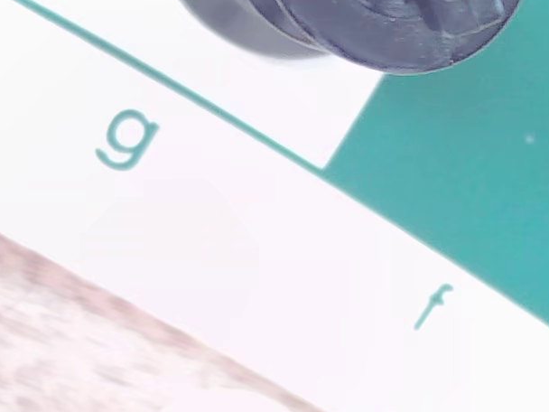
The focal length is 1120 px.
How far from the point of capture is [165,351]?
0.365 ft

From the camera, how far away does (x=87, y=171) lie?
104mm

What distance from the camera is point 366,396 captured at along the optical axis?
0.12 meters

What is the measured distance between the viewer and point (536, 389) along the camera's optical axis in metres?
0.12

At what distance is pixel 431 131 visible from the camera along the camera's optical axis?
0.11 m

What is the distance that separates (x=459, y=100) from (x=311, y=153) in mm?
15

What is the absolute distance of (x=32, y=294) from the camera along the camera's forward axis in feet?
0.35

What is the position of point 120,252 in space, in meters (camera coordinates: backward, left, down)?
(-0.107, 0.015, 0.004)

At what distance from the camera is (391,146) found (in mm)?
107

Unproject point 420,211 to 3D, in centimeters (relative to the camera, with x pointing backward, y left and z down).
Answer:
(-10.9, -1.4, 0.0)

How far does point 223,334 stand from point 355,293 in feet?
0.04

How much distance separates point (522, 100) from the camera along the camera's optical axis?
10.7 cm

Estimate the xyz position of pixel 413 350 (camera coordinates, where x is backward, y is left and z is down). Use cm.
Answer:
(-11.4, -1.4, 1.5)

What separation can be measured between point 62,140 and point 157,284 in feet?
0.06

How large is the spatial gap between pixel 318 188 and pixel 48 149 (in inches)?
1.02

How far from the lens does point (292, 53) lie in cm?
10.2
